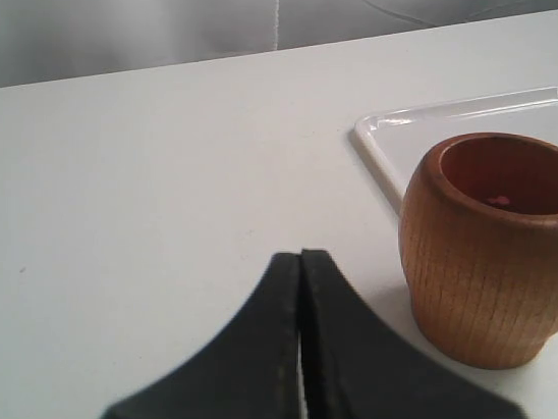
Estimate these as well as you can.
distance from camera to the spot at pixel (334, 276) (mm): 101
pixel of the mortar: (506, 245)
